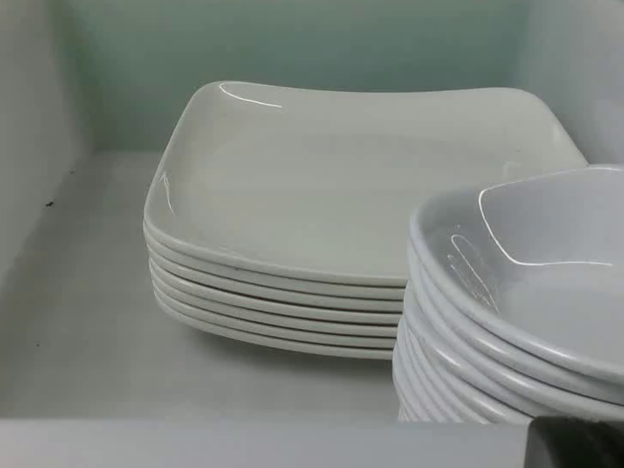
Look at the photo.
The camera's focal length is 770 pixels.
Estimate depth: the spot at (x=288, y=288). Answer in cm. -> roughly 33.7 cm
Estimate depth: the spot at (x=100, y=90). Answer in cm. -> roughly 58.1 cm
Estimate depth: the spot at (x=482, y=176). Answer in cm. -> roughly 43.8 cm
Estimate depth: the spot at (x=339, y=282). Answer in cm. -> roughly 33.6 cm
